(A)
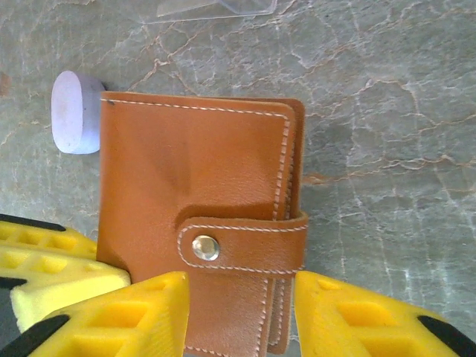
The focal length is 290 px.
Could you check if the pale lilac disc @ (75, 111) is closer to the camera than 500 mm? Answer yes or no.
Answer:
Yes
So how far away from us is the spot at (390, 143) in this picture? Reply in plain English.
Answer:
The spot at (390, 143) appears at a camera distance of 127 mm.
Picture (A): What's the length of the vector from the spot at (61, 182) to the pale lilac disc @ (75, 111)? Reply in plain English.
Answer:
distance from the spot at (61, 182) to the pale lilac disc @ (75, 111) is roughly 88 mm
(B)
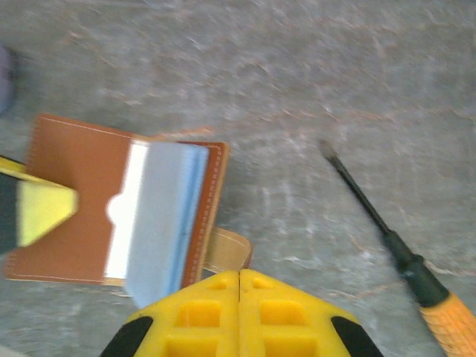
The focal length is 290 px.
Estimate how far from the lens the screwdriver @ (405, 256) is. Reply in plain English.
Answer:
The distance from the camera to the screwdriver @ (405, 256) comes out to 158 mm.
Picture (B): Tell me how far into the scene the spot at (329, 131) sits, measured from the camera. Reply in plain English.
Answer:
Relative to the camera, the spot at (329, 131) sits at a depth of 180 mm.
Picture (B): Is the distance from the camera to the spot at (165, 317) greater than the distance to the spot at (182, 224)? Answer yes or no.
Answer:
No
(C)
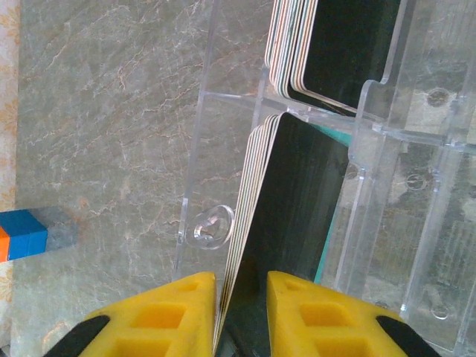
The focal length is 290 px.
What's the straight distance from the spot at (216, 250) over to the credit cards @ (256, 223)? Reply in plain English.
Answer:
The spot at (216, 250) and the credit cards @ (256, 223) are 142 mm apart.
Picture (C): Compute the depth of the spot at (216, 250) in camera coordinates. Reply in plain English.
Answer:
Relative to the camera, the spot at (216, 250) sits at a depth of 218 mm.
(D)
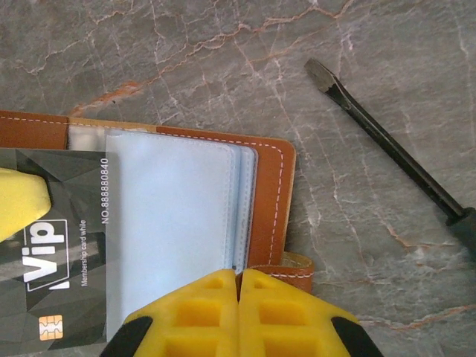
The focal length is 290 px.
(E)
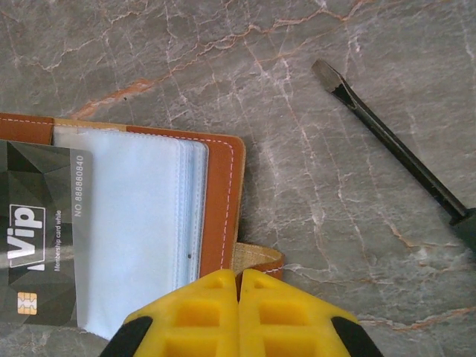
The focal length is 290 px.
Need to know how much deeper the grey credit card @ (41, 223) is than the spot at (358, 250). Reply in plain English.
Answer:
Relative to the camera, the grey credit card @ (41, 223) is deeper than the spot at (358, 250) by 26 mm.
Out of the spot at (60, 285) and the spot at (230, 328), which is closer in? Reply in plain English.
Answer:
Of the spot at (60, 285) and the spot at (230, 328), nearest the camera position is the spot at (230, 328).
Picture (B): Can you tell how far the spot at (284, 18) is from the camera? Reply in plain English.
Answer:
From the lens, the spot at (284, 18) is about 187 mm away.
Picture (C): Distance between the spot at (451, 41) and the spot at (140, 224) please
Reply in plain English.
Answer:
Measured point to point, the spot at (451, 41) and the spot at (140, 224) are 254 mm apart.
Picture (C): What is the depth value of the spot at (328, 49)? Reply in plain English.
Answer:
From where the picture was taken, the spot at (328, 49) is about 85 mm away.
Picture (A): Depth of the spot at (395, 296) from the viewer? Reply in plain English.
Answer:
From the lens, the spot at (395, 296) is about 128 mm away.
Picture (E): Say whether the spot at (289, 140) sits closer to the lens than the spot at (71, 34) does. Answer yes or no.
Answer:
Yes
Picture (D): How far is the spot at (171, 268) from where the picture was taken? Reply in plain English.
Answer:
The camera sees the spot at (171, 268) at a depth of 113 mm.
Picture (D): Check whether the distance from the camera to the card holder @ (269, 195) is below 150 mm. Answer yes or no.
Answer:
Yes
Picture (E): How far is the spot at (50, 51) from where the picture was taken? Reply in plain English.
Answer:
The spot at (50, 51) appears at a camera distance of 146 mm.
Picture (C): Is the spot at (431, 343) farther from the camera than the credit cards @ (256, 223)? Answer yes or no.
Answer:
Yes
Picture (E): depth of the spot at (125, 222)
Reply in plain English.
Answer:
In camera coordinates, the spot at (125, 222) has a depth of 121 mm.
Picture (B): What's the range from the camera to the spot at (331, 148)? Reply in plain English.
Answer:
The camera is separated from the spot at (331, 148) by 179 mm.
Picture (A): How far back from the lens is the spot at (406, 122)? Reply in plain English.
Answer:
The spot at (406, 122) lies at roughly 123 mm from the camera.
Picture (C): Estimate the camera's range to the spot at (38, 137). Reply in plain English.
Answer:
The spot at (38, 137) is at a depth of 363 mm.
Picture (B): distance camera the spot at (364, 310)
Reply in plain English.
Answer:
The spot at (364, 310) is at a depth of 172 mm.
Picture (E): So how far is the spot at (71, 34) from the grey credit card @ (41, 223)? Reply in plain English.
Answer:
In the real scene, the spot at (71, 34) and the grey credit card @ (41, 223) are separated by 91 mm, point to point.
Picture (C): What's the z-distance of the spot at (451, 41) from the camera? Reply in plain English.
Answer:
As far as I can tell, the spot at (451, 41) is 139 mm from the camera.
